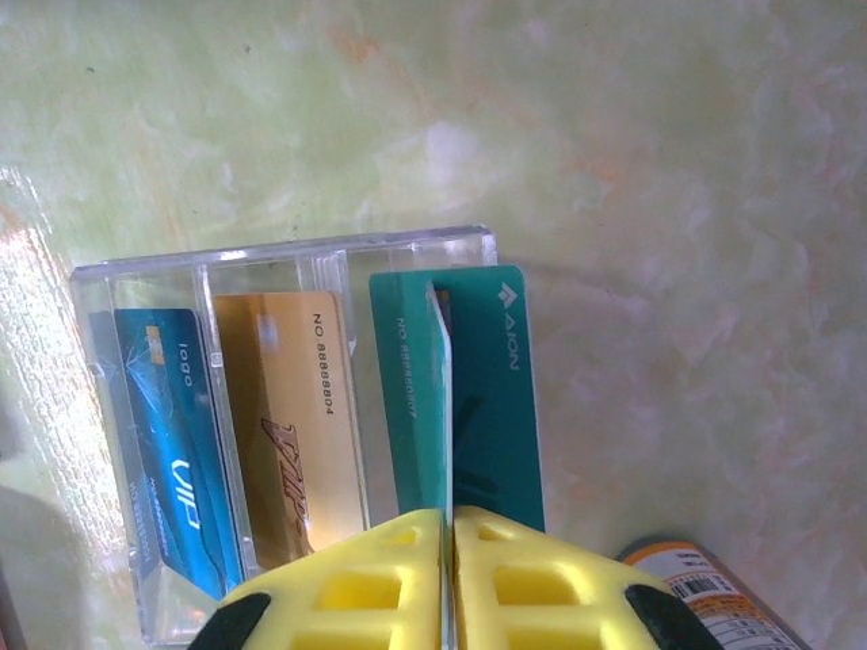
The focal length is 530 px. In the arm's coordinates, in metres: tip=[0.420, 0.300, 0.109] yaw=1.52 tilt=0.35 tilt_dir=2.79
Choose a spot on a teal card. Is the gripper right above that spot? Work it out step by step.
Teal card: at (487, 393)
Spot straight below the gripper: (439, 499)
Error right in the image ≈ 0.009 m
Error up in the image ≈ 0.022 m
Image right, in the arm's axes = (cos(yaw), sin(yaw)) = (cos(1.52), sin(1.52)) = (0.051, 0.999)
Image up, in the arm's axes = (-sin(yaw), cos(yaw)) = (-0.999, 0.051)
Move = error right × image right + error up × image up = 0.009 × (0.051, 0.999) + 0.022 × (-0.999, 0.051) = (-0.022, 0.010) m
Target = tip + move = (0.420, 0.300) + (-0.022, 0.010) = (0.398, 0.310) m
Distance to move = √((-0.022)² + 0.010²) = 0.024 m
Lined up (within 0.02 m)? 0.024 ≥ 0.02, so no
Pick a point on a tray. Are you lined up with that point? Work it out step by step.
Tray: at (286, 253)
Spot straight below the gripper: (439, 499)
Error right in the image ≈ -0.033 m
Error up in the image ≈ 0.051 m
Image right, in the arm's axes = (cos(yaw), sin(yaw)) = (cos(1.52), sin(1.52)) = (0.051, 0.999)
Image up, in the arm's axes = (-sin(yaw), cos(yaw)) = (-0.999, 0.051)
Move = error right × image right + error up × image up = -0.033 × (0.051, 0.999) + 0.051 × (-0.999, 0.051) = (-0.053, -0.030) m
Target = tip + move = (0.420, 0.300) + (-0.053, -0.030) = (0.367, 0.270) m
Distance to move = √((-0.053)² + (-0.030)²) = 0.061 m
Lined up (within 0.02 m)? 0.061 ≥ 0.02, so no
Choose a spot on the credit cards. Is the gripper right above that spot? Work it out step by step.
Credit cards: at (286, 420)
Spot straight below the gripper: (439, 499)
Error right in the image ≈ -0.036 m
Error up in the image ≈ 0.008 m
Image right, in the arm's axes = (cos(yaw), sin(yaw)) = (cos(1.52), sin(1.52)) = (0.051, 0.999)
Image up, in the arm's axes = (-sin(yaw), cos(yaw)) = (-0.999, 0.051)
Move = error right × image right + error up × image up = -0.036 × (0.051, 0.999) + 0.008 × (-0.999, 0.051) = (-0.010, -0.036) m
Target = tip + move = (0.420, 0.300) + (-0.010, -0.036) = (0.410, 0.264) m
Distance to move = √((-0.010)² + (-0.036)²) = 0.037 m
Lined up (within 0.02 m)? 0.037 ≥ 0.02, so no
